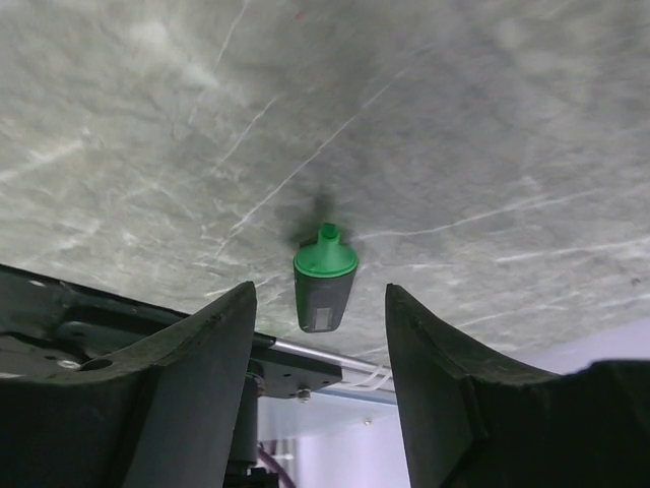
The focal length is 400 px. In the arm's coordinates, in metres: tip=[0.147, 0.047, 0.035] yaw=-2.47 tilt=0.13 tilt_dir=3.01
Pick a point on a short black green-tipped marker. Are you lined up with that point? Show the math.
Short black green-tipped marker: at (326, 264)
Going straight down, the gripper lands at: (315, 247)
Gap right in the picture ≈ 0.004 m
Gap up in the picture ≈ -0.007 m
Picture right, in the arm's axes = (cos(yaw), sin(yaw)) = (cos(-2.47), sin(-2.47)) = (-0.783, -0.622)
Picture up, in the arm's axes = (-sin(yaw), cos(yaw)) = (0.622, -0.783)
Move = gap right × picture right + gap up × picture up = 0.004 × (-0.783, -0.622) + (-0.007) × (0.622, -0.783) = (-0.007, 0.003) m
Target = tip + move = (0.147, 0.047) + (-0.007, 0.003) = (0.140, 0.050) m
Length of the move = √((-0.007)² + 0.003²) = 0.008 m
Lined up (within 0.02 m)? 0.008 < 0.02, so yes
